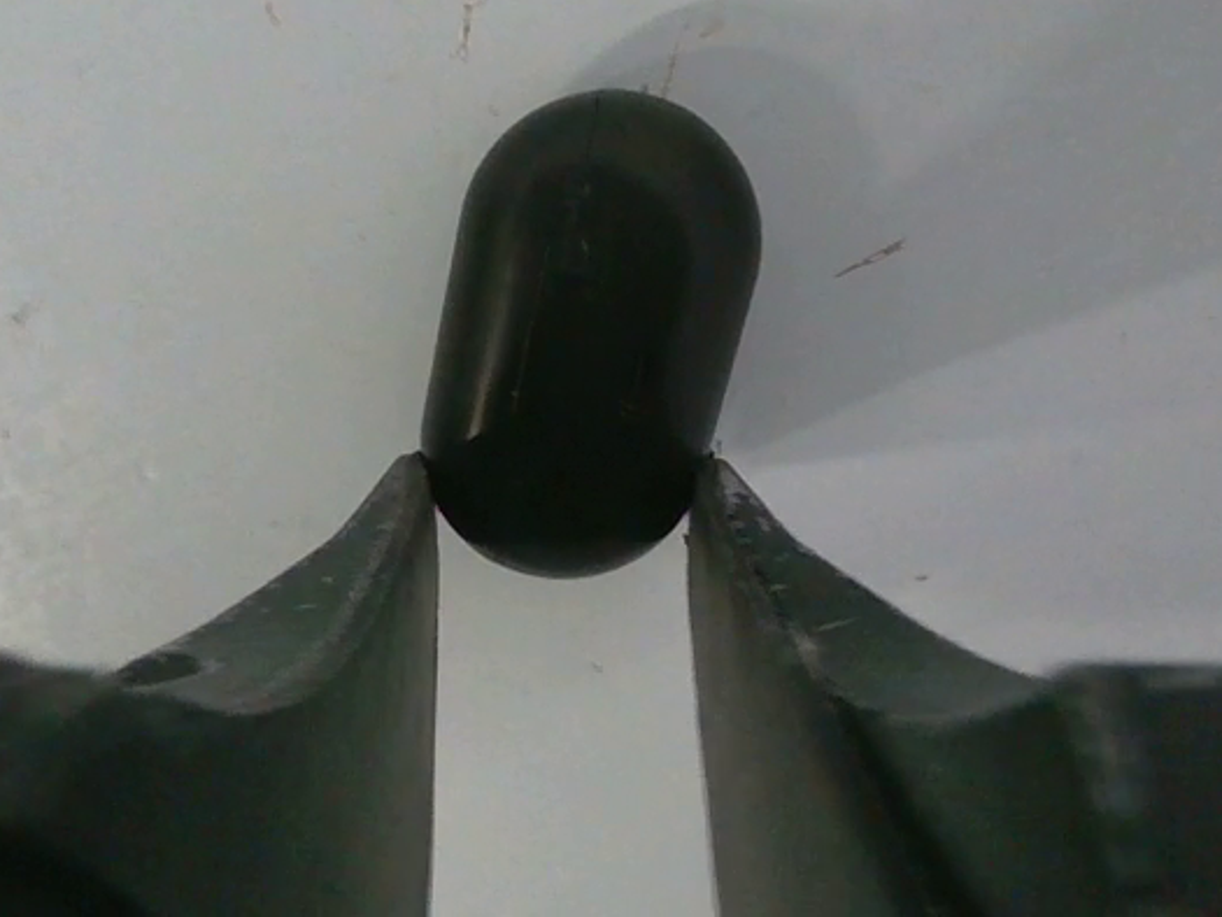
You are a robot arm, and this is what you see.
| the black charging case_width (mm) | 38 |
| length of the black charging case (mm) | 64 |
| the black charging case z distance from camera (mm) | 126 |
